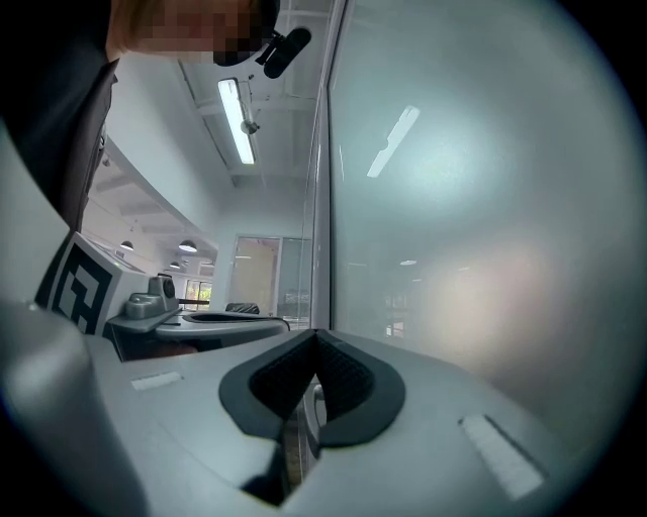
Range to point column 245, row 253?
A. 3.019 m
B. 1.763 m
A.
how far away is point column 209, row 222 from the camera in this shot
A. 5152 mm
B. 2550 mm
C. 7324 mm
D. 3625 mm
B.
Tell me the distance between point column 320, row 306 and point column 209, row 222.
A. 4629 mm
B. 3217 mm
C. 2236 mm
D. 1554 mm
B.
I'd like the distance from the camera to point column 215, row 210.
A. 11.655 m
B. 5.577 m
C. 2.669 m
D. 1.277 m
C.
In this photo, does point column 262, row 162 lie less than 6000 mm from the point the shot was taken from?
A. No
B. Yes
B.
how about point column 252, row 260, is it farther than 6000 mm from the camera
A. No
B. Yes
A.
